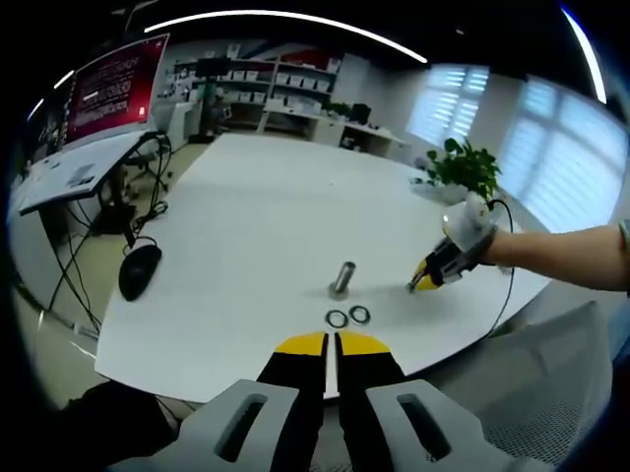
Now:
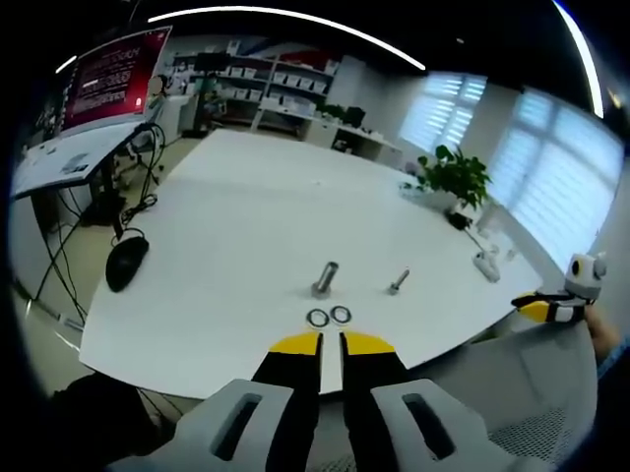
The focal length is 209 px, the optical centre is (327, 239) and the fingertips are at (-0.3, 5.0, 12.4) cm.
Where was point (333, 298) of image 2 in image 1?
[351, 298]
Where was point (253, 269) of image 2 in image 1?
[268, 272]
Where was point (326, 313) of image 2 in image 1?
[345, 314]
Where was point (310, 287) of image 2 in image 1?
[327, 288]
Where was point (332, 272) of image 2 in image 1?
[349, 273]
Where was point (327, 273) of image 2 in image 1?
[344, 274]
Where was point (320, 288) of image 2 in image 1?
[337, 289]
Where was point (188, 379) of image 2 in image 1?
[202, 382]
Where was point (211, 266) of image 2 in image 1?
[225, 271]
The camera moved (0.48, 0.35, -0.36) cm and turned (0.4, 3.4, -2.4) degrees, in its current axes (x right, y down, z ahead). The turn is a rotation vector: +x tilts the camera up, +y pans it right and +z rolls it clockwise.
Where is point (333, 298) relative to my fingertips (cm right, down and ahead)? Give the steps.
Match in image 1: (351, 298)
Lens distortion: small
Corrected for the turn = (351, 298) rotated by (-0.4, -3.4, 2.4) degrees = (336, 300)
Parallax in x = 336 − 333 = 3 px, too small to triangulate
Depth ≈ 34.5 cm
Right of the camera ≈ 1.0 cm
Down from the camera ≈ 9.9 cm
From the fingertips = (right, down, depth) − fingertips = (1.0, 9.9, 34.5) − (-0.3, 5.0, 12.4) = (1.3, 4.9, 22.1) cm
Between the fingers? no
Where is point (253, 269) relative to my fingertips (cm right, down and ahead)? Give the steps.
Match in image 1: (268, 272)
Lens distortion: small
Corrected for the turn = (268, 272) rotated by (-0.4, -3.4, 2.4) degrees = (253, 271)
Parallax in y = 271 − 269 = 2 px, too small to triangulate
Depth ≈ 33.4 cm
Right of the camera ≈ -12.5 cm
Down from the camera ≈ 5.0 cm
From the fingertips = (right, down, depth) − fingertips = (-12.5, 5.0, 33.4) − (-0.3, 5.0, 12.4) = (-12.2, 0.0, 21.0) cm
Between the fingers? no
